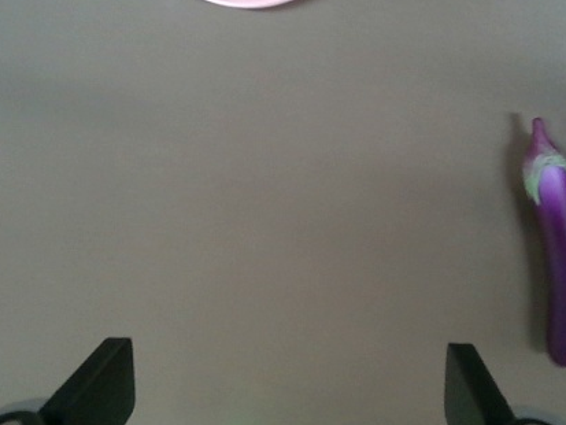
### Looking at this image, if the gripper moves 20 centimetres forward, will the fingertips travel beyond the long glossy purple eggplant?
no

### With the gripper not moving, is it right or left that the long glossy purple eggplant must go in the image to align with it?
left

